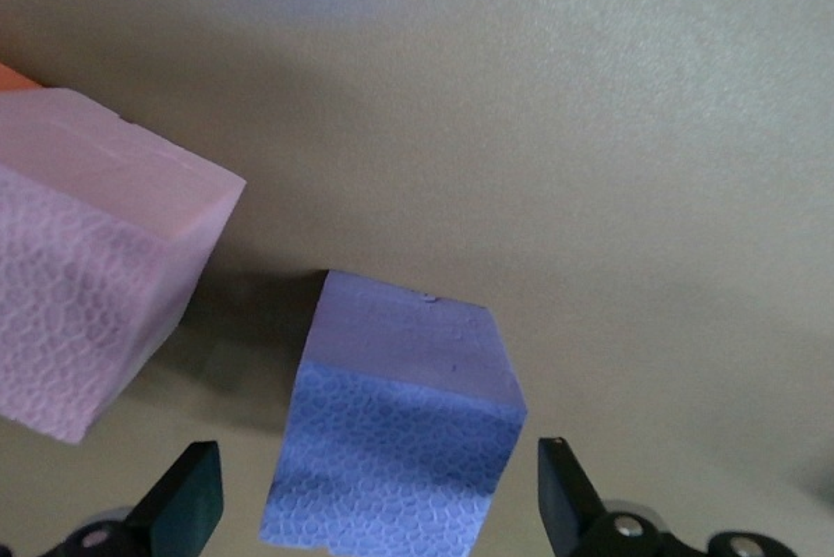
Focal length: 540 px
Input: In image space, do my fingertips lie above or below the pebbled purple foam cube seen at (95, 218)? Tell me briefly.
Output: In the camera image, the fingertips are below the pebbled purple foam cube seen at (95, 218).
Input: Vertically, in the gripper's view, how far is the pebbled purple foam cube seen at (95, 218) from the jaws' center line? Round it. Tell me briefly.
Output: Offset is 7 centimeters up.
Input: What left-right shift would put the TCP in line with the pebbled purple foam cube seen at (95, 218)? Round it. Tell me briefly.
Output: I'd say 6 centimeters to the left.
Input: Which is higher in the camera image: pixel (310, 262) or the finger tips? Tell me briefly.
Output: In the camera image, pixel (310, 262) appears higher than the finger tips.
